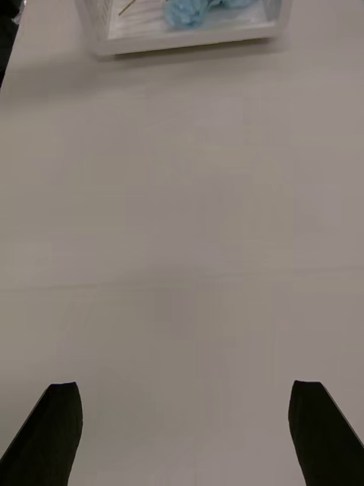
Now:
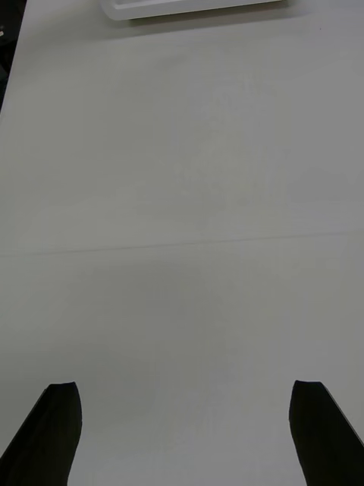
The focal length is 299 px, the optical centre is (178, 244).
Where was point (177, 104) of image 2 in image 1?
[161, 137]
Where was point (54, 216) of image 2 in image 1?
[35, 252]
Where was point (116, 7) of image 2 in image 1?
[102, 44]
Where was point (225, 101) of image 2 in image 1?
[209, 134]
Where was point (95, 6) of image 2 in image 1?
[83, 42]
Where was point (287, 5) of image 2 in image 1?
[268, 41]
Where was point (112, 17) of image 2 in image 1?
[98, 53]
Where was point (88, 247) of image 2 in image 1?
[68, 286]
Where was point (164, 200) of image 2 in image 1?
[147, 236]
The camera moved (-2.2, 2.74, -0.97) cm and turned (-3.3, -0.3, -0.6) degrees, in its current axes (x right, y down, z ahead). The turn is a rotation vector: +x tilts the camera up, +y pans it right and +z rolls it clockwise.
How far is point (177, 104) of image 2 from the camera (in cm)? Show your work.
Match in image 1: (161, 137)
Lens distortion: small
Corrected for the turn = (161, 137) rotated by (3.3, 0.3, 0.6) degrees = (163, 117)
Parallax in x = 163 − 177 = -14 px
Pixels from centre = 163 − 178 = -15 px
Depth = (focal length × move right − pixels from centre × move ahead) / parallax = (299 × (-2.2) − (-15) × (-0.97)) / (-14) = (-657.8 − 14.55) / (-14) = -672.35 / (-14) = 48.0 cm
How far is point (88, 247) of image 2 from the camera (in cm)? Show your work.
Match in image 1: (68, 286)
Lens distortion: small
Corrected for the turn = (68, 286) rotated by (3.3, 0.3, 0.6) degrees = (70, 267)
Parallax in y = 267 − 247 = 20 px
Pixels from centre = 267 − 244 = 23 px
Depth = (focal length × move down − pixels from centre × move ahead) / parallax = (299 × 2.74 − 23 × (-0.97)) / 20 = (819.26 − (-22.31)) / 20 = 841.57 / 20 = 42.1 cm
